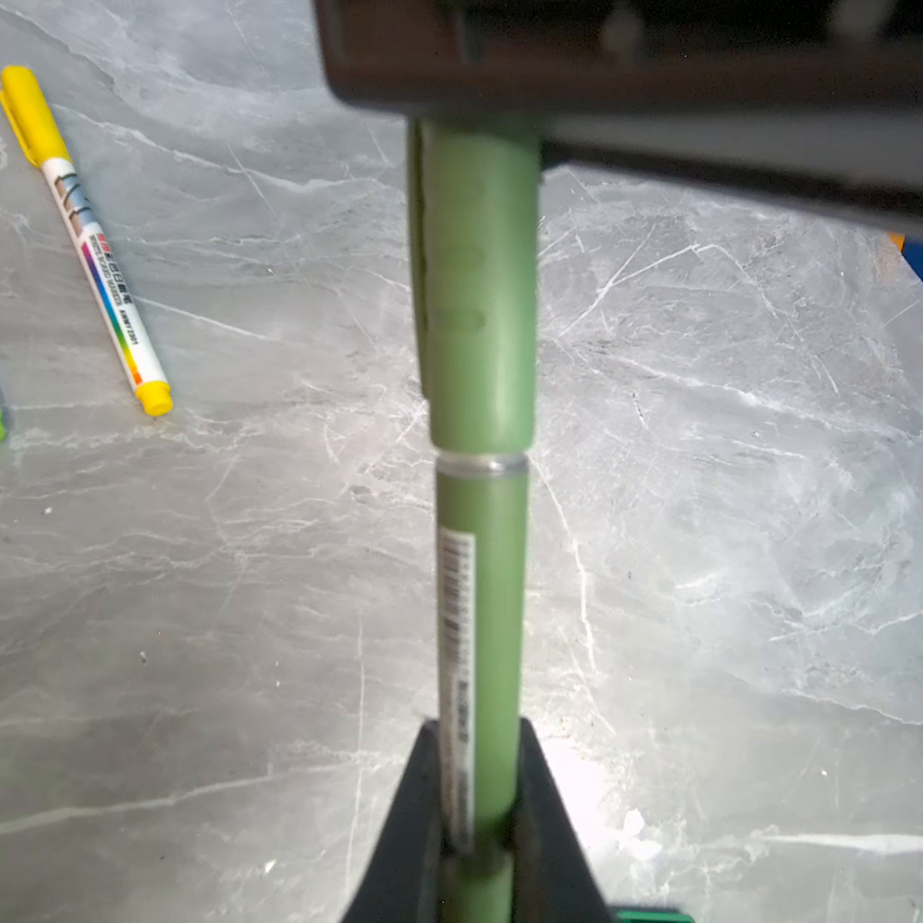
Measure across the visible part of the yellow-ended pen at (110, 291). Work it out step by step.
True span ≈ 14.3 cm
Endpoints: (7, 67), (166, 412)
Span in the image = sqrt((166 - 7)^2 + (412 - 67)^2) = 380 px
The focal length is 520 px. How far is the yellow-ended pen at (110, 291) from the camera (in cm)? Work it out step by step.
Distance from the camera = focal length * true span / span in the image = 520 * 14.3 / 380 = 19.6 cm
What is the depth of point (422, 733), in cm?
8.7
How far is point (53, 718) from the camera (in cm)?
14.5
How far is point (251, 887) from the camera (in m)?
0.15
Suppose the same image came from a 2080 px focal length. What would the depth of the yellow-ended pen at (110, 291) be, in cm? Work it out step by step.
Distance from the camera = focal length * true span / span in the image = 2080 * 14.3 / 380 = 78.3 cm
